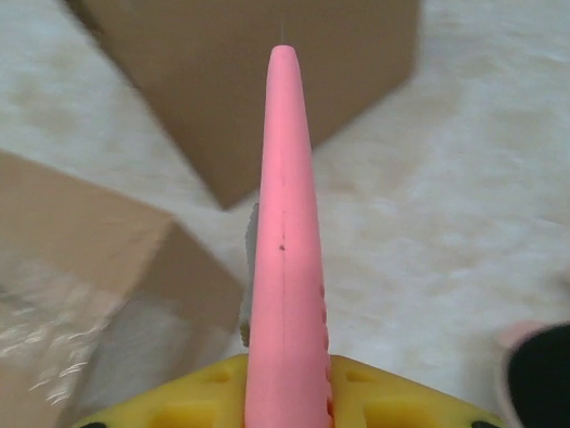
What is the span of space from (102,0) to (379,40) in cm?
21.5

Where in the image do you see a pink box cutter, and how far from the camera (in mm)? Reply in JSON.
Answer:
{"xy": [283, 255], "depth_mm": 80}

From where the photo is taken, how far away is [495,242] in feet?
1.120

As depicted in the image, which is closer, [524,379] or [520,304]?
[524,379]

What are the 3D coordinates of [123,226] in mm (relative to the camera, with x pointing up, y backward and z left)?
(-6, -207, 79)

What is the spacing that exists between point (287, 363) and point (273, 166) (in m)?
0.046

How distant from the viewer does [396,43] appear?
356 millimetres

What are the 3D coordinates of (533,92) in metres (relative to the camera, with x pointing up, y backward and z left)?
(0.112, -0.393, -0.230)

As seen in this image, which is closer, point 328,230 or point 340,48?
point 340,48

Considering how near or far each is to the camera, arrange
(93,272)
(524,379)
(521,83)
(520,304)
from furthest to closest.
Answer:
(521,83), (520,304), (524,379), (93,272)

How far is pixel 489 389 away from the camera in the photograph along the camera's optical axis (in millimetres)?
300

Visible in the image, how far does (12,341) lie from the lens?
7.51 inches

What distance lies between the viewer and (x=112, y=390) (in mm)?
200

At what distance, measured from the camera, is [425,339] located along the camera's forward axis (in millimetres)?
320

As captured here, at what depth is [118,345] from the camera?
0.644ft

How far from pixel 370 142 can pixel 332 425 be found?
0.350 metres

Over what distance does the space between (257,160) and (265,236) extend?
286mm

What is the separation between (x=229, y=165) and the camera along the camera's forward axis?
1.146ft
